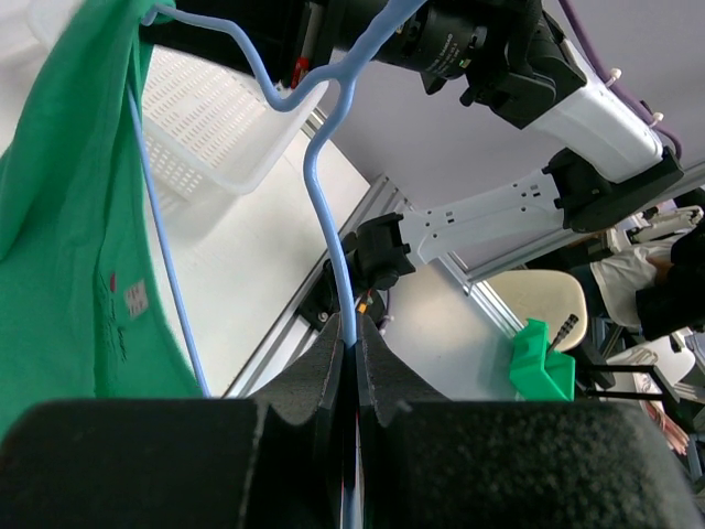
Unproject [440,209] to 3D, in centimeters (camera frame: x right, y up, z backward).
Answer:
(11.0, 8.0, -56.1)

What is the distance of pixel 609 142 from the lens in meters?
0.387

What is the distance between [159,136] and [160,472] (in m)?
0.468

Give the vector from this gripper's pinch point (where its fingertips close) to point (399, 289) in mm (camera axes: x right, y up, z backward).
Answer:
(82, -15, -633)

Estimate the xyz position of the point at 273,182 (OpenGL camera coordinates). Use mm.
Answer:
(-126, 138, -673)

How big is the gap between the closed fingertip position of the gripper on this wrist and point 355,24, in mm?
184

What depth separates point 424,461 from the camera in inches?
1.28

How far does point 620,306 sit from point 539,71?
5.487ft

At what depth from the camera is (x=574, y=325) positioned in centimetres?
107.4

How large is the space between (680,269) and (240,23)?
5.621ft

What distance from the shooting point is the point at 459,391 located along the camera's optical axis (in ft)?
2.567

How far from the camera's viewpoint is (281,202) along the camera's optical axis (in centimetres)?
66.7

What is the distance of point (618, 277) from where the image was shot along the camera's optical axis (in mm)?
1666

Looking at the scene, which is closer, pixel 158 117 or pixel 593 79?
pixel 593 79

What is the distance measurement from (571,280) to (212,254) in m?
1.308

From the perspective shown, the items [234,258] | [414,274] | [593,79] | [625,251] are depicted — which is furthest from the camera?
[625,251]

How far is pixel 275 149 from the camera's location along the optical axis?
0.545m

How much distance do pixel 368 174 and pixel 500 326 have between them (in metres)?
0.449

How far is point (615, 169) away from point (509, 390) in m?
0.585

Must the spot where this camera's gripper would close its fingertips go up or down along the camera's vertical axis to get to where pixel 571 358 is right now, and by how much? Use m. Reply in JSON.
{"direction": "down", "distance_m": 0.178}

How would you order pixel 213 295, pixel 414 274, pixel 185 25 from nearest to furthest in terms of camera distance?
pixel 185 25
pixel 213 295
pixel 414 274

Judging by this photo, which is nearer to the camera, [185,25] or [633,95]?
[185,25]

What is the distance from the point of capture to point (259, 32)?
25.1 cm

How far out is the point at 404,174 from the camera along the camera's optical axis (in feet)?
2.868

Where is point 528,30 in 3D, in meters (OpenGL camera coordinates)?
(0.111, 0.154, -0.274)

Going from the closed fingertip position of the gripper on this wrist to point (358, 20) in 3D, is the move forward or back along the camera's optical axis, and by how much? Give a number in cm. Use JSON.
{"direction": "forward", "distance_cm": 9.4}

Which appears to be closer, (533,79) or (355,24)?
(355,24)
